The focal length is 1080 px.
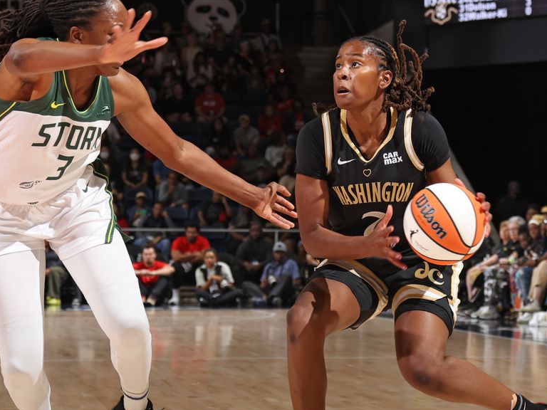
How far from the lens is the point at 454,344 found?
10217mm

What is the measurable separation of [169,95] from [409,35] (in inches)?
174

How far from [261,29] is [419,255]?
58.6 feet

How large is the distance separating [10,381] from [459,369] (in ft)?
5.46

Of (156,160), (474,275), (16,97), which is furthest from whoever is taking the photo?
(156,160)

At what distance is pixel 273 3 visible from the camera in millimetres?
22238

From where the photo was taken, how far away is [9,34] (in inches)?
165

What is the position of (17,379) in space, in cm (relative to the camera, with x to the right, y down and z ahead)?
(-95, 65, 404)

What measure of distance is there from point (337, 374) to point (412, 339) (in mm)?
4122

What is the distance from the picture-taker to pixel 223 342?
10485mm

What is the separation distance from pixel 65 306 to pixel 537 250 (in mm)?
6774

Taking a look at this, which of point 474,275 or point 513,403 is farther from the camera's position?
point 474,275

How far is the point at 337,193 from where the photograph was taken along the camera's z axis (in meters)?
4.20

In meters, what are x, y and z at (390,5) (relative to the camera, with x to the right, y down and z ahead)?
(1.94, -3.30, 17.87)

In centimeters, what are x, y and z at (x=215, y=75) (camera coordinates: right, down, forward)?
(-104, -235, 1961)

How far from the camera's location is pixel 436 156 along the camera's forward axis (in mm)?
4183

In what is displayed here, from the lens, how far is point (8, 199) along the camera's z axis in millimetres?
4083

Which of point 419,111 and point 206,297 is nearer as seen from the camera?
point 419,111

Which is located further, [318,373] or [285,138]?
[285,138]

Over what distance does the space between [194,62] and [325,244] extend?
15.8 m

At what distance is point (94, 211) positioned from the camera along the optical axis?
425 cm

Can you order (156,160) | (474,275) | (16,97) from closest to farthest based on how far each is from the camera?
(16,97), (474,275), (156,160)

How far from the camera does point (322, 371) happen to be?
3.98 meters
